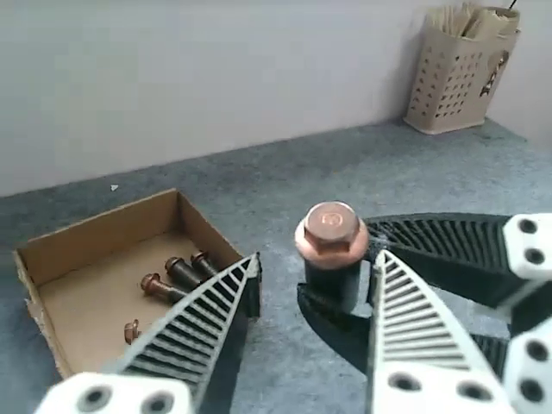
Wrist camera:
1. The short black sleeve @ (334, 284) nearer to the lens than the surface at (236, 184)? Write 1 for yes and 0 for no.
1
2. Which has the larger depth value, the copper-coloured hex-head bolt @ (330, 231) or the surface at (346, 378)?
The surface at (346, 378).
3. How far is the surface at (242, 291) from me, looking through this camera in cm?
11.4 cm.
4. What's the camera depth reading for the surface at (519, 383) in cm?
9.3 cm.
